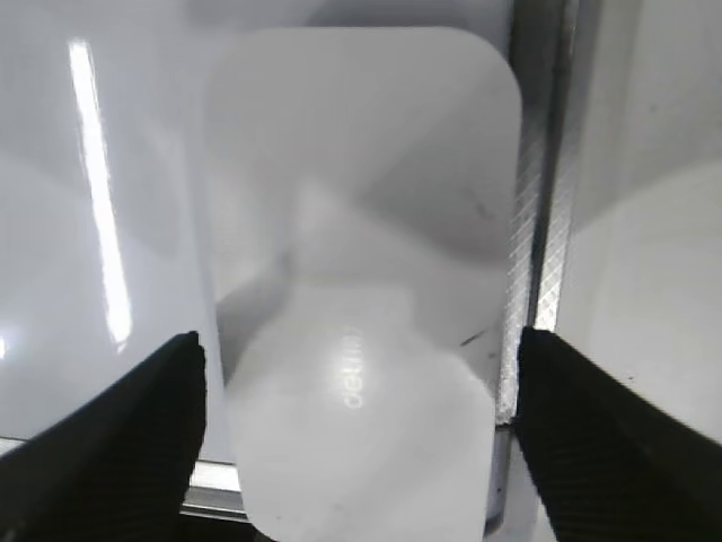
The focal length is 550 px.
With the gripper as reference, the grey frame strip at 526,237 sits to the right.
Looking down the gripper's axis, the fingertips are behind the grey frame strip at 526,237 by 2.3 cm.
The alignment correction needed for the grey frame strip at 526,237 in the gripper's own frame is 4.1 cm to the right and 2.0 cm up.
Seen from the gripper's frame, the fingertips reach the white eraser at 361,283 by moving 0.1 cm to the right, 2.1 cm up and 0.2 cm back.
